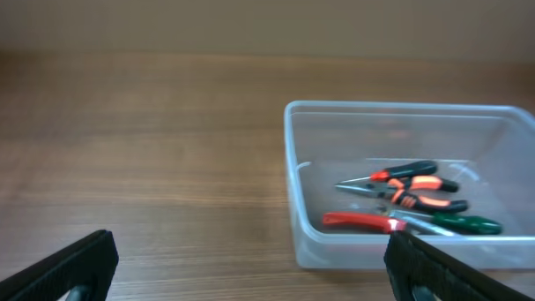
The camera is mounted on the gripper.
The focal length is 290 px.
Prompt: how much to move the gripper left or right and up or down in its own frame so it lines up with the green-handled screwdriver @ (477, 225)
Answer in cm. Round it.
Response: 27 cm to the right, 17 cm down

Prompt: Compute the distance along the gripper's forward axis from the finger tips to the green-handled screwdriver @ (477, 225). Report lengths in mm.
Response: Roughly 190 mm

